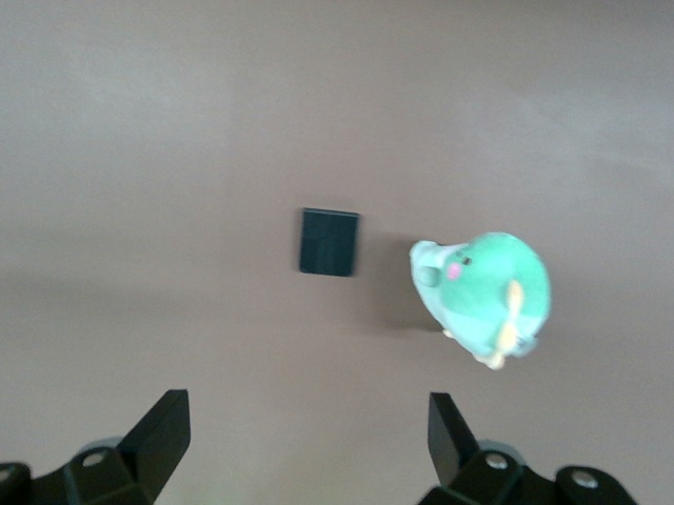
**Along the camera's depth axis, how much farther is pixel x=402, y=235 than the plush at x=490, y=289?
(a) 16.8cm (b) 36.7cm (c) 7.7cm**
a

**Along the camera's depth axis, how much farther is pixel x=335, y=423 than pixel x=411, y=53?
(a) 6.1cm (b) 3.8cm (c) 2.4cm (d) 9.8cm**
d

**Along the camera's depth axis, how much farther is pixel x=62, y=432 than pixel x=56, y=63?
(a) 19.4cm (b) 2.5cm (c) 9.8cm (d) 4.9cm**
c

